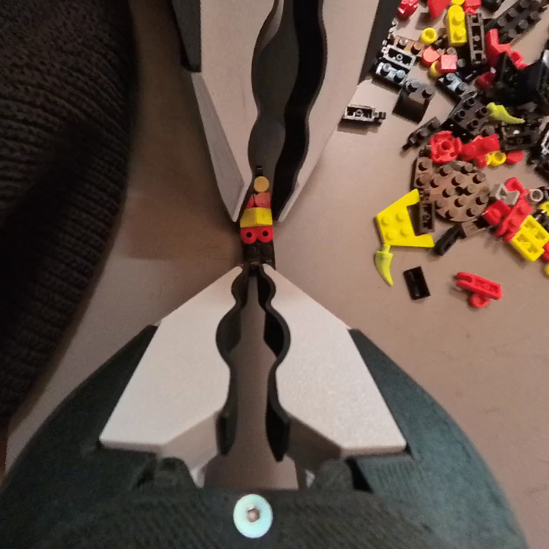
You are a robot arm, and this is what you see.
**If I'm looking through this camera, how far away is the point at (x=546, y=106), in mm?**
182mm from the camera.

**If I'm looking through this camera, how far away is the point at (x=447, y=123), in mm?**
178mm from the camera.

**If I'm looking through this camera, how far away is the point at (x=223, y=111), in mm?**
117mm from the camera.

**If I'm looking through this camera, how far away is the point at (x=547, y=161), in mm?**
182mm from the camera.

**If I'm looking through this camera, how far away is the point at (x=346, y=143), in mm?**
177mm from the camera.

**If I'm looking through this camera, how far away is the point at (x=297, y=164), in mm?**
143mm from the camera.

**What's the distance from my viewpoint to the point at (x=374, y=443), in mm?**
Around 64mm.

